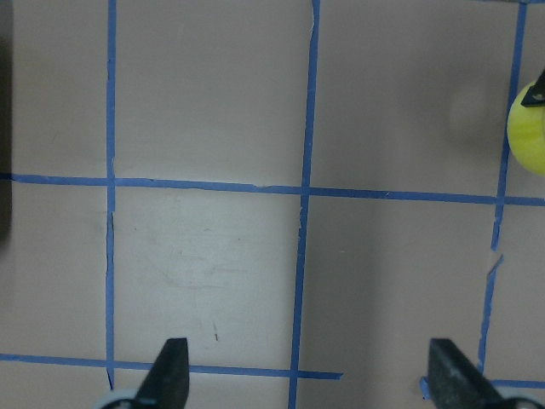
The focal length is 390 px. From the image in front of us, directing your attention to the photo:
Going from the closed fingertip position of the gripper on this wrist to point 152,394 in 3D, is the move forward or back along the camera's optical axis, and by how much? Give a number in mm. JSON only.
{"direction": "back", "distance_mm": 49}

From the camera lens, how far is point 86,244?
49.8 centimetres

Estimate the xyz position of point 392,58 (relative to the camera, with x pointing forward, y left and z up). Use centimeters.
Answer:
(46.9, -13.9, 17.6)

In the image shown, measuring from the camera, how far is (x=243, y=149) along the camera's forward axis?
0.483 meters

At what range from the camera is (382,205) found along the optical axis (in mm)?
490

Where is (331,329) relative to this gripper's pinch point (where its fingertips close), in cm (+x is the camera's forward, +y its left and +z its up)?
(34.9, -6.1, -10.1)

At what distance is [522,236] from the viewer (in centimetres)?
49.3

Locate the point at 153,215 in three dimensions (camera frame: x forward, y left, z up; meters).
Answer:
(0.493, 0.151, -0.011)

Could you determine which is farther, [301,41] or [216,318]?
[216,318]

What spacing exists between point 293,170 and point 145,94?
20.1 centimetres

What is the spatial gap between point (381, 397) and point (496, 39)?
468 millimetres

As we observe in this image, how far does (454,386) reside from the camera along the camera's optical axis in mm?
123

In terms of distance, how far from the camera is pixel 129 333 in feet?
1.678

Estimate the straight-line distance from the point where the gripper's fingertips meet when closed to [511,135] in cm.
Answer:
33.7

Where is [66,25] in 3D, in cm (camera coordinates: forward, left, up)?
(46.7, 24.7, 21.5)

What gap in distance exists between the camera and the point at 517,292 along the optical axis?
502 millimetres

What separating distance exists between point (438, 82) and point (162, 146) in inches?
13.45

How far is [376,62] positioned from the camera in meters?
0.470

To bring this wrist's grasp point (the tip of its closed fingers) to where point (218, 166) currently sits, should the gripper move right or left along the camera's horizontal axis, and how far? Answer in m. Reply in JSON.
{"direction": "left", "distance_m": 0.082}

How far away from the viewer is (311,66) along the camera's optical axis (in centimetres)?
47.1

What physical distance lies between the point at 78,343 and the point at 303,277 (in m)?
0.305

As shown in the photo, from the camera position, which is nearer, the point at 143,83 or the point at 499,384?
the point at 143,83

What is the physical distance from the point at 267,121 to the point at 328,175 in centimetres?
9.9

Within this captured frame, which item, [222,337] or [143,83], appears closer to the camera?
[143,83]

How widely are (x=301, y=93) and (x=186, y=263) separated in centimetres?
25.5
